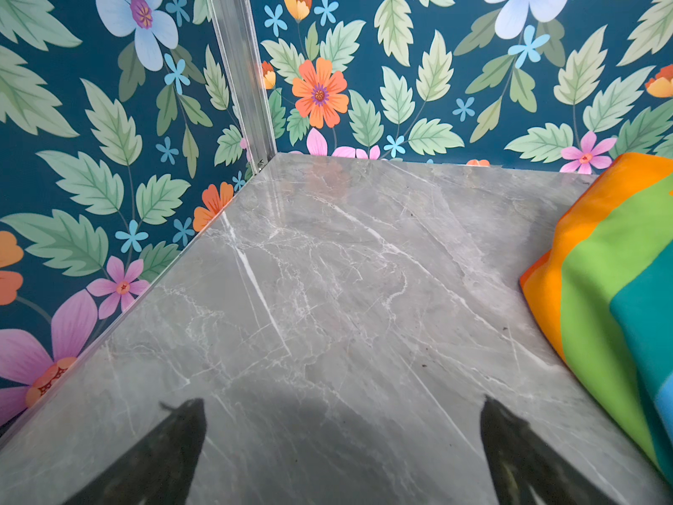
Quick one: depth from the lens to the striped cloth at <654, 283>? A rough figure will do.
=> 0.15 meters
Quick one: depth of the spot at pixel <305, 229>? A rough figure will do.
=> 0.31 meters
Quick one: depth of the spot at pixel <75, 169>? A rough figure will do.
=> 0.25 meters
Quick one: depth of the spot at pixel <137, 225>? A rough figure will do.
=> 0.30 meters
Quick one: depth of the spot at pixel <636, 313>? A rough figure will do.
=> 0.15 meters
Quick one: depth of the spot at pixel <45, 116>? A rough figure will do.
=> 0.22 meters
